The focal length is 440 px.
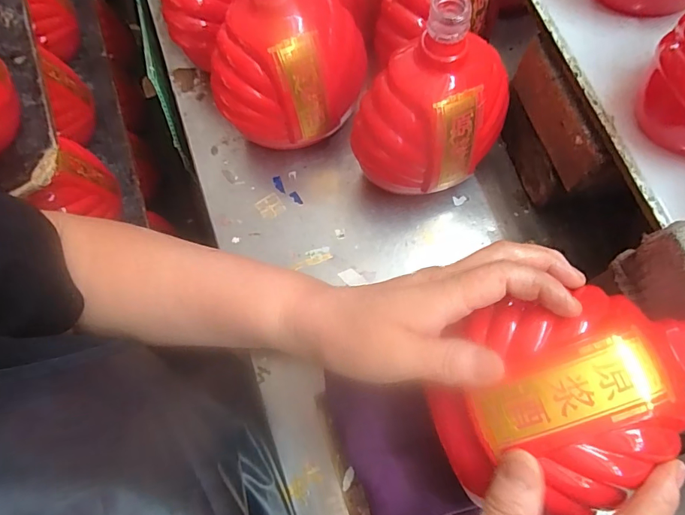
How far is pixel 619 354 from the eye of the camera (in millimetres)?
201

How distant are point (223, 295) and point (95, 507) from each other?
124 millimetres

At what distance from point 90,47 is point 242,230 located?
49.3 cm

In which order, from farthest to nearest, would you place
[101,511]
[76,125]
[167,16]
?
[76,125] > [167,16] > [101,511]

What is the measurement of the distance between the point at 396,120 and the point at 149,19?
13.08 inches

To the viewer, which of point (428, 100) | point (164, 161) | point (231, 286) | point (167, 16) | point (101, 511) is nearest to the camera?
point (101, 511)

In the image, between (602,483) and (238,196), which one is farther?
(238,196)

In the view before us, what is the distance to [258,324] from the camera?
26.4 cm

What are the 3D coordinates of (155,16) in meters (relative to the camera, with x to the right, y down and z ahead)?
(-0.199, -0.257, 0.500)

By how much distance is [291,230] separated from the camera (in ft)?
1.325

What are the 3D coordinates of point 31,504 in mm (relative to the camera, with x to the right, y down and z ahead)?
(-123, 98, 177)

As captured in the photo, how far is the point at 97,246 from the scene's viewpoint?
0.311 meters

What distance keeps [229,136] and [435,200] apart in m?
0.211

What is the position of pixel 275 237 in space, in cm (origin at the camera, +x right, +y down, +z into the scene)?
(-6.0, -1.7, 40.2)

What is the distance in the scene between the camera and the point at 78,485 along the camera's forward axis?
0.627 ft

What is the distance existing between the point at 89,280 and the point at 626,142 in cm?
36.4

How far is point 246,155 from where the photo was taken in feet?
1.431

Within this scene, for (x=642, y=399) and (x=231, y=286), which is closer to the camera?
(x=642, y=399)

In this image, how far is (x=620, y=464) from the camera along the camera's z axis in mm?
199

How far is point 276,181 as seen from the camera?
423 millimetres

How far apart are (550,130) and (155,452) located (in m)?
0.343

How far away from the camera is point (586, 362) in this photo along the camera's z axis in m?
0.203
